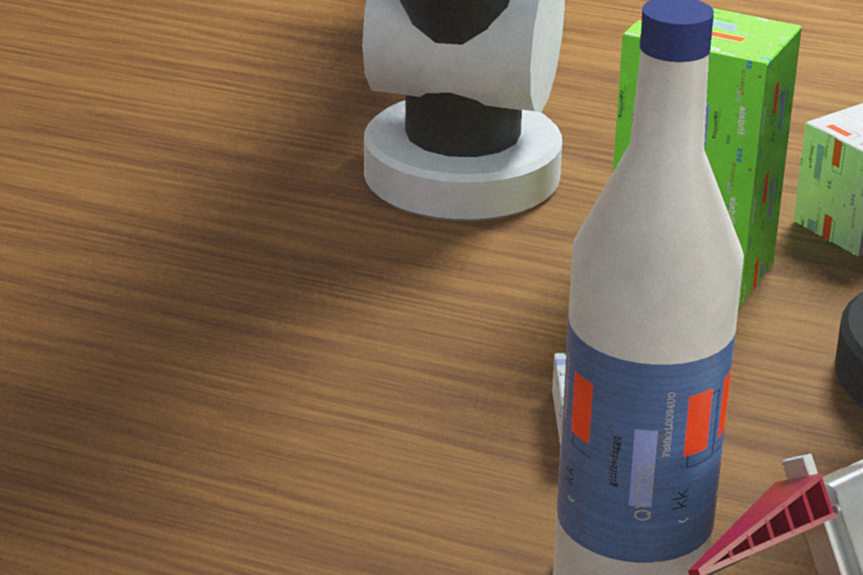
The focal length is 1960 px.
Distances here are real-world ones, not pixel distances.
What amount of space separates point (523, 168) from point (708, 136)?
6.49 inches

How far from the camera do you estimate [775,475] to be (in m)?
1.045

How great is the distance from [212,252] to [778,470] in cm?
39.8

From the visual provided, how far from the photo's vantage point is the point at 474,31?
1227 mm

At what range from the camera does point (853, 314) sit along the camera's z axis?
112.3cm

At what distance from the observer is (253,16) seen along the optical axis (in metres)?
1.581

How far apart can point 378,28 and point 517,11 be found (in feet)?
0.298

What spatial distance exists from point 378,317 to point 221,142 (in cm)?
26.3

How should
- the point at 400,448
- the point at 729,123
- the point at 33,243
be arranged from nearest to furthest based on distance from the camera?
the point at 400,448 → the point at 729,123 → the point at 33,243

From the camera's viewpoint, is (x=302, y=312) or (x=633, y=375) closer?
(x=633, y=375)

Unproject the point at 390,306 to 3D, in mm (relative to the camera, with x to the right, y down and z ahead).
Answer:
(-25, 12, 1190)

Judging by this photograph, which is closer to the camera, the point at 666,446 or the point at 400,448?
the point at 666,446

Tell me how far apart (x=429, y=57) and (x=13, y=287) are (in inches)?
11.70

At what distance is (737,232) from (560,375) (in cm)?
16.7

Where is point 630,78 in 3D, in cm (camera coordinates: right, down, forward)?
(11.8, -12.4, 115.8)

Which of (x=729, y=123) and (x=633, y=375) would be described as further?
(x=729, y=123)

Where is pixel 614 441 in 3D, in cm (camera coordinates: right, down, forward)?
(8.3, 7.0, 88.5)

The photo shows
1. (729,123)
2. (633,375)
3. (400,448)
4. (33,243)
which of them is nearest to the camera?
(633,375)

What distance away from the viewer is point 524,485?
3.390ft

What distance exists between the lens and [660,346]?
85.4 centimetres

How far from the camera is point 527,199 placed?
1.290 meters

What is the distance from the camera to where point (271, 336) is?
115.8cm

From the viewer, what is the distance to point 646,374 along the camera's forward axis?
86.2 cm
